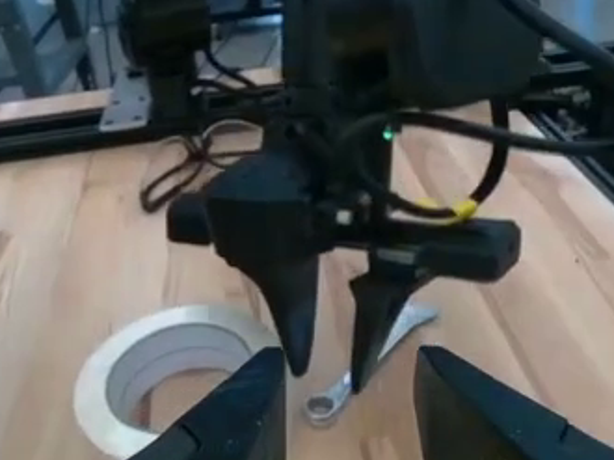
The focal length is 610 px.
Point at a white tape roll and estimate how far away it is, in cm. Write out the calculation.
Pixel: (194, 336)
Endpoints: (82, 427), (231, 310)
Apparent span = sqrt((231 - 82)^2 + (427 - 310)^2) = 189 px
True span: about 10.5 cm
Depth = focal length * true span / apparent span = 610 * 10.5 / 189 = 33.9 cm
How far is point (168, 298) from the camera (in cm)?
43.7
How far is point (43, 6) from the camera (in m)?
2.172
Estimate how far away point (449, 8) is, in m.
0.203
